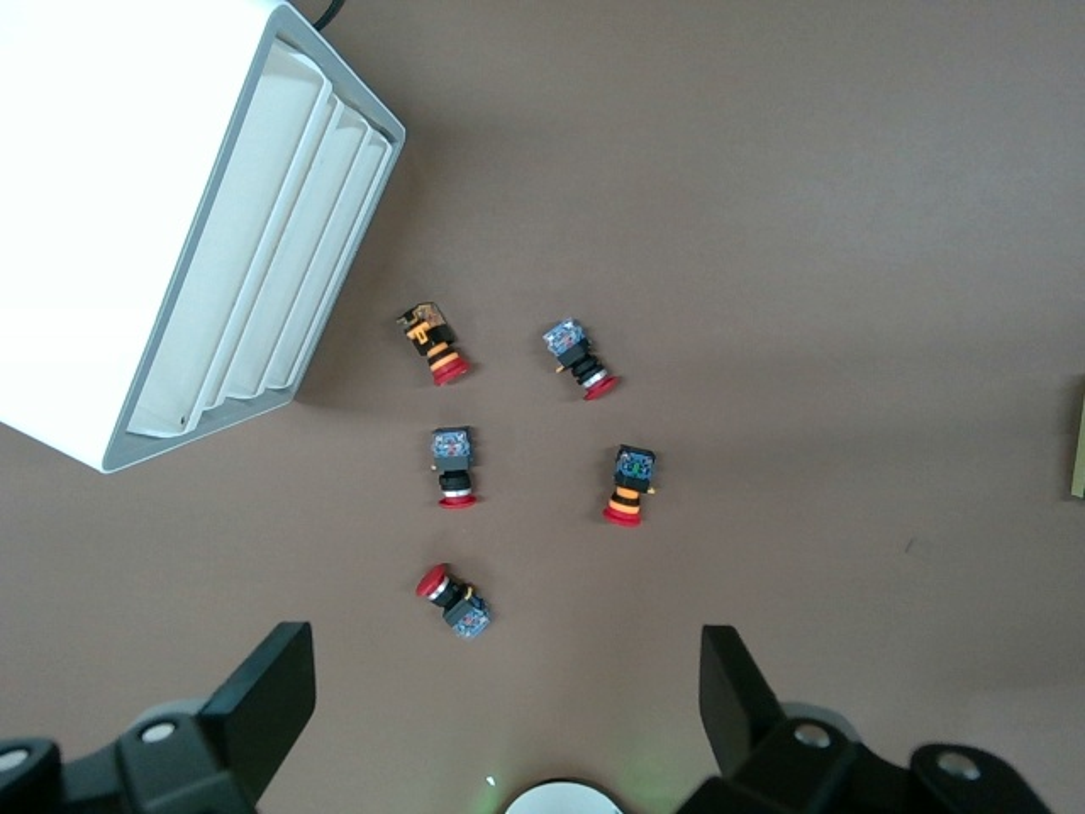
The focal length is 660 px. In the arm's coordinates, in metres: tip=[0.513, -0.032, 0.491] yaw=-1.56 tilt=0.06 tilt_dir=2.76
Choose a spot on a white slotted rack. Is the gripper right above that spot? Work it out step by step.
White slotted rack: at (256, 236)
Spot straight below the gripper: (548, 406)
Gap right in the picture ≈ -0.182 m
Gap up in the picture ≈ 0.144 m
Picture right, in the arm's axes = (cos(yaw), sin(yaw)) = (cos(-1.56), sin(-1.56)) = (0.011, -1.000)
Picture up, in the arm's axes = (-sin(yaw), cos(yaw)) = (1.000, 0.011)
Move = gap right * picture right + gap up * picture up = -0.182 * (0.011, -1.000) + 0.144 * (1.000, 0.011) = (0.142, 0.184) m
Target = tip + move = (0.513, -0.032) + (0.142, 0.184) = (0.655, 0.152) m
Distance to move = sqrt(0.142^2 + 0.184^2) = 0.232 m
Lined up (within 0.02 m)? 0.232 >= 0.02, so no
